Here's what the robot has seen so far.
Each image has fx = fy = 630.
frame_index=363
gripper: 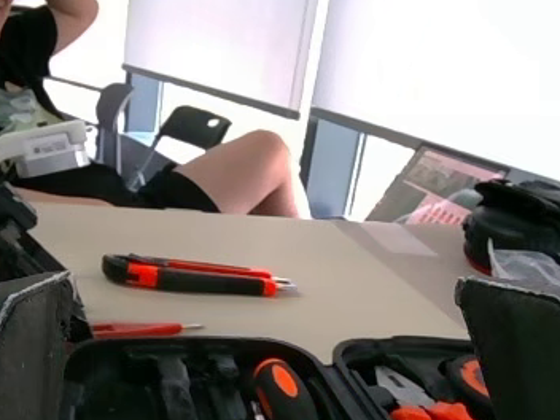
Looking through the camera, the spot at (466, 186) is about 41 in away.
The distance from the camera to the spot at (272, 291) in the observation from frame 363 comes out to 20 in.
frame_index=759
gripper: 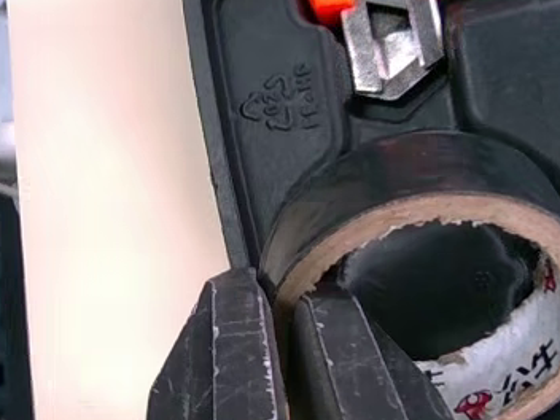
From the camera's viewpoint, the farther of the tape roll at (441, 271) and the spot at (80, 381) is the spot at (80, 381).
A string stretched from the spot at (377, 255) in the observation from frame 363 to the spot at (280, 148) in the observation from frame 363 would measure 26 in.
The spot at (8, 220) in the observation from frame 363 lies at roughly 13 in from the camera.
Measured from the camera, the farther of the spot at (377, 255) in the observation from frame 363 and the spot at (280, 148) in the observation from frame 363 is the spot at (280, 148) in the observation from frame 363.
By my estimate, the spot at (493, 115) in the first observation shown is 49 in from the camera.
